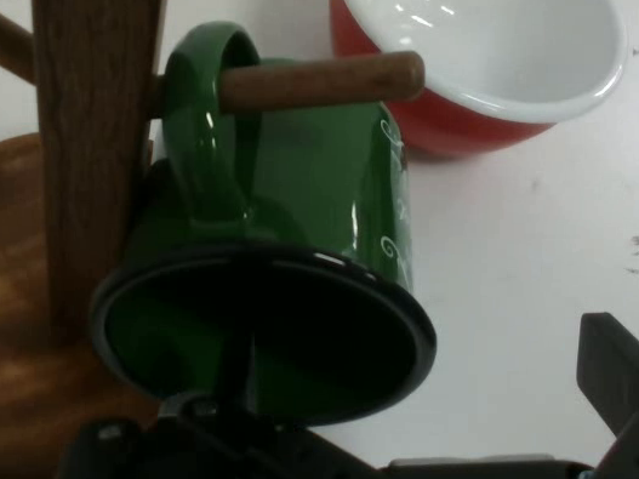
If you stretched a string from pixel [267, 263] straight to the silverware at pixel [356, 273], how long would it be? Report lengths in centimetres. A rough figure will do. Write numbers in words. not in view
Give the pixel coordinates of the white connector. white connector not visible
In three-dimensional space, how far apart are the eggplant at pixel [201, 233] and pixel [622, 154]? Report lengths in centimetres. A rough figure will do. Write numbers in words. not found
